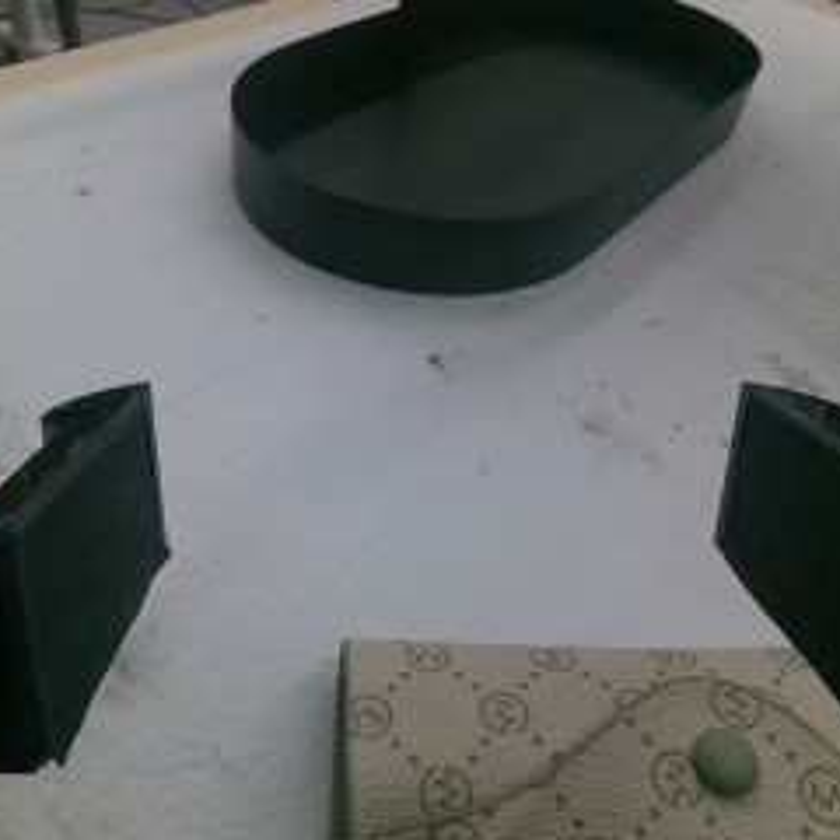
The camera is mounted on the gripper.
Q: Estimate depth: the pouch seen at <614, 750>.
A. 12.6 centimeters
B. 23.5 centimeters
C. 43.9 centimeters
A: A.
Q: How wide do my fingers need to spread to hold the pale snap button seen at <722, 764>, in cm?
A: 1.0 centimeters
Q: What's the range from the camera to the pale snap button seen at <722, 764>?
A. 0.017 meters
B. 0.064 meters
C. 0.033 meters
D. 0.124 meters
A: D.
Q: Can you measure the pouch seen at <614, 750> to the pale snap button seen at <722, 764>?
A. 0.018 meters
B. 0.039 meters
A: A.
